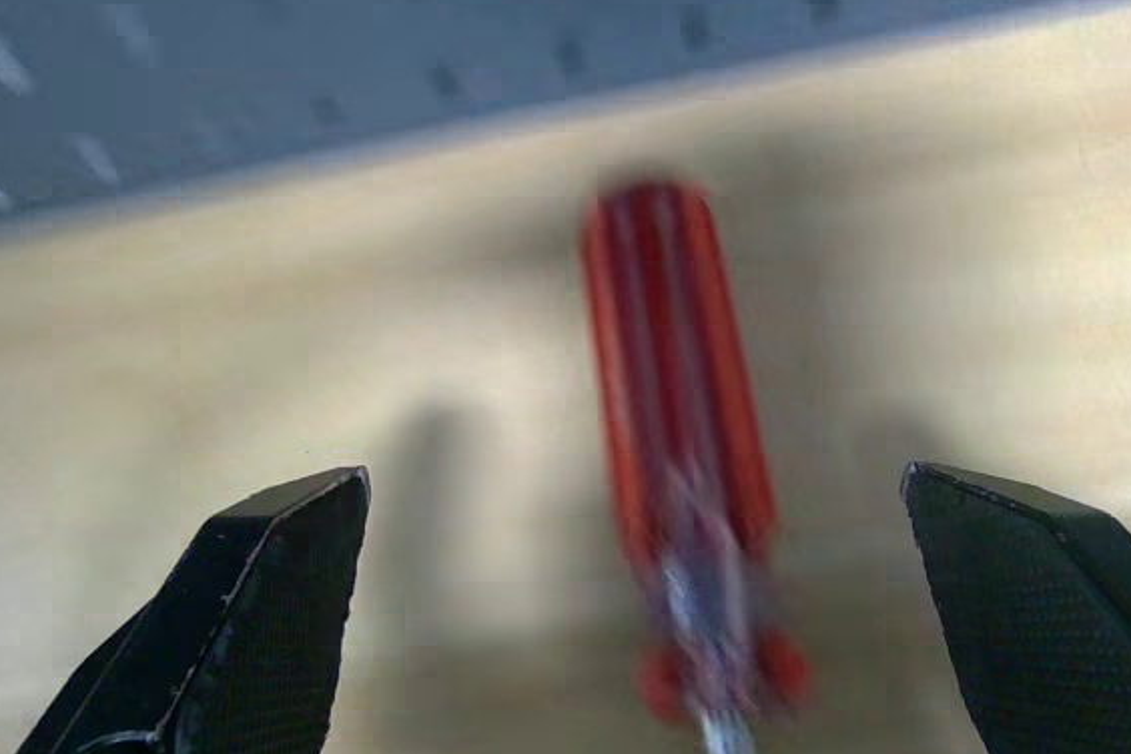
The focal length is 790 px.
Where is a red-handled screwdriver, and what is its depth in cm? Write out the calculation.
Position in the image: (696, 512)
Opposite edges: (627, 556), (776, 529)
Size in pixels = √((776 − 627)² + (556 − 529)²) = 151 px
Real size ≈ 2.1 cm
Depth = focal length × real size / size in pixels = 790 × 2.1 / 151 = 11.0 cm
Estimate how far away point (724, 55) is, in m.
0.151
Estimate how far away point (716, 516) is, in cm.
10.7
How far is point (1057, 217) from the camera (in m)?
0.136
